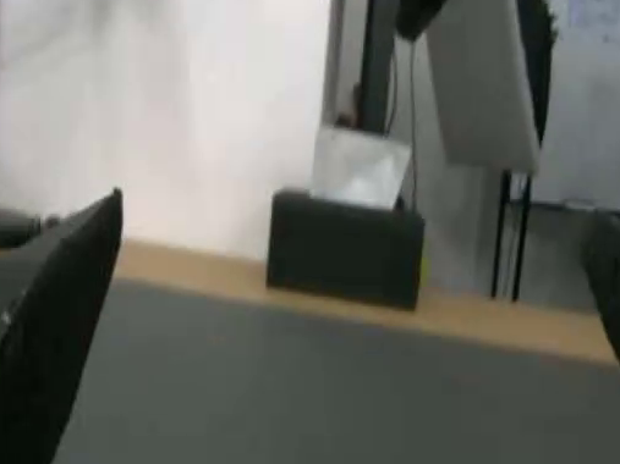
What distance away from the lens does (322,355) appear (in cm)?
56.9

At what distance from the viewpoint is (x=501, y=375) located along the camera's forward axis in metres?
0.581

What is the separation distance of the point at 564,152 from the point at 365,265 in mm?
2257

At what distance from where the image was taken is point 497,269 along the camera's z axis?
9.627ft

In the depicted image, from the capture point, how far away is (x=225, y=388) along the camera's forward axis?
469 millimetres

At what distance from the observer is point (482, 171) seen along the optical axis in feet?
9.973

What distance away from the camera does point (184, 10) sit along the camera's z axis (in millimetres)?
927

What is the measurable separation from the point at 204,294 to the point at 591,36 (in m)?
2.496

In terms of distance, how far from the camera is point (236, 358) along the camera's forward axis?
532 mm

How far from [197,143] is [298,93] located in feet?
0.562

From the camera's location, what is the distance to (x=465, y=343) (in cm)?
66.6

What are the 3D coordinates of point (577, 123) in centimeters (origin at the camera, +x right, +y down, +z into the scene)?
(121.5, -36.9, 270.2)

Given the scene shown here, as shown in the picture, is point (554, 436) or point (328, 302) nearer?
point (554, 436)

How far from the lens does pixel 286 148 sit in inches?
36.65

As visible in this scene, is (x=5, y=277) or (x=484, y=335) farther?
(x=484, y=335)

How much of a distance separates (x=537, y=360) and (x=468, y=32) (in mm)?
1465

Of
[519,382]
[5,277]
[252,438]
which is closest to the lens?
[5,277]

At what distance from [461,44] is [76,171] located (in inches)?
56.45

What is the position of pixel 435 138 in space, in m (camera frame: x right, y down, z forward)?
(0.640, -0.359, 3.039)

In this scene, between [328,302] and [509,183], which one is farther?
[509,183]

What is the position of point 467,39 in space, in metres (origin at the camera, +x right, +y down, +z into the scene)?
(0.520, -0.479, 1.968)

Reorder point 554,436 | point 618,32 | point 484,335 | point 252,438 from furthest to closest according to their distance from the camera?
point 618,32 > point 484,335 > point 554,436 > point 252,438

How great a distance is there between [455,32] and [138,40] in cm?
135.0
